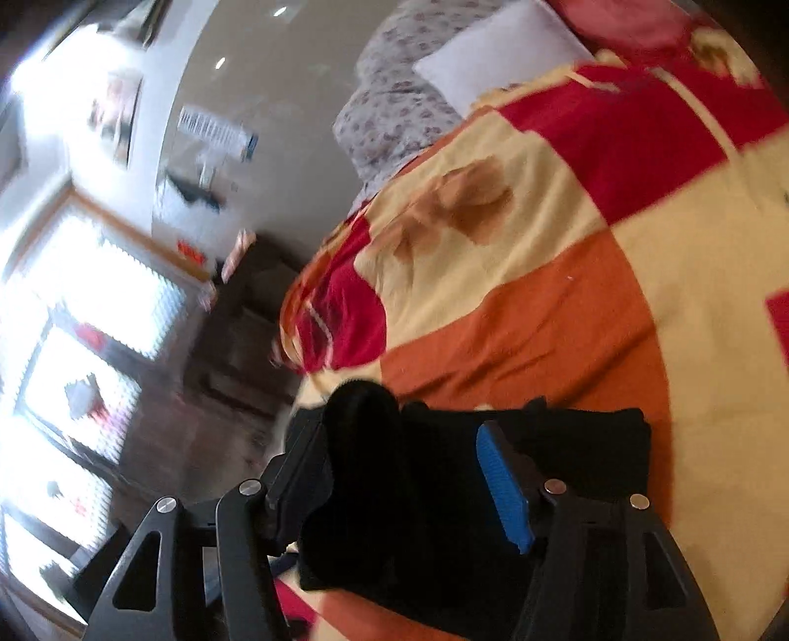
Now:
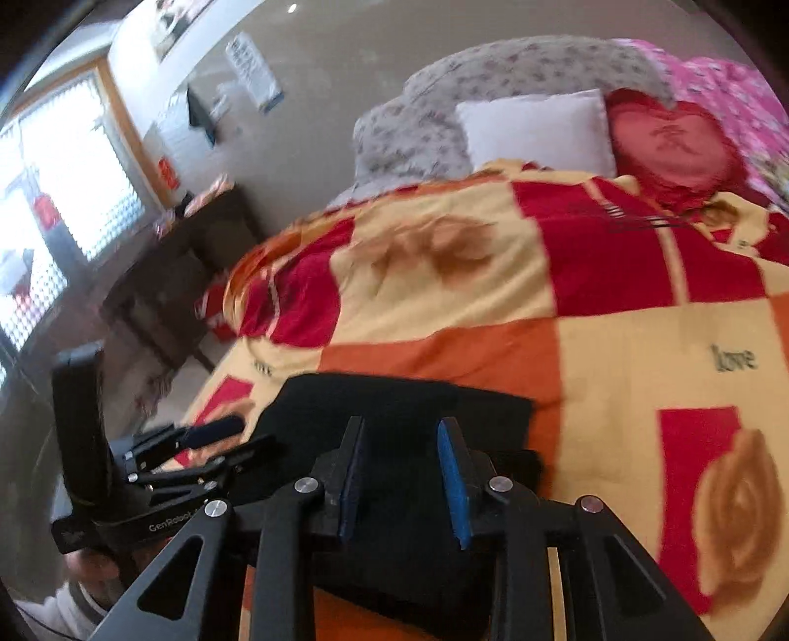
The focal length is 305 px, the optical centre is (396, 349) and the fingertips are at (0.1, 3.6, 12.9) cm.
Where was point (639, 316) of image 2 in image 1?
[697, 186]
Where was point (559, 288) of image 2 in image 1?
[596, 192]
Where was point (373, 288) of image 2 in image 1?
[406, 276]
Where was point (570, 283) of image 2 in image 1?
[606, 181]
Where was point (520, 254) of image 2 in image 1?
[538, 172]
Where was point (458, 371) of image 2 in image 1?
[525, 332]
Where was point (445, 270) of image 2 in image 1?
[470, 227]
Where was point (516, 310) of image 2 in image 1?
[562, 237]
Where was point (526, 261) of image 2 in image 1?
[548, 177]
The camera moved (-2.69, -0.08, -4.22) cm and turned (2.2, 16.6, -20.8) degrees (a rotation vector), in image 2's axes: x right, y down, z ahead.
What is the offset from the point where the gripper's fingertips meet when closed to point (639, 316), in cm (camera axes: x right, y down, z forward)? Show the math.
Same point in image 1: (697, 186)
Lens distortion: too large to triangulate
Estimated depth ≈ 20.5 cm
Right of the camera ≈ 21.6 cm
Down from the camera ≈ -3.0 cm
From the fingertips = (right, down, depth) - fingertips = (21.6, -3.0, 20.5) - (0.1, 3.6, 12.9) = (21.5, -6.6, 7.6) cm
Would the fingertips close on that exact spot? no
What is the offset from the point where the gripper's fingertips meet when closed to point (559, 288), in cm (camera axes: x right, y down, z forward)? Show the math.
Same point in image 1: (596, 192)
Lens distortion: too large to triangulate
Estimated depth ≈ 24.6 cm
Right of the camera ≈ 15.0 cm
Down from the camera ≈ -5.6 cm
From the fingertips = (right, down, depth) - fingertips = (15.0, -5.6, 24.6) - (0.1, 3.6, 12.9) = (14.9, -9.2, 11.7) cm
Would the fingertips close on that exact spot? no
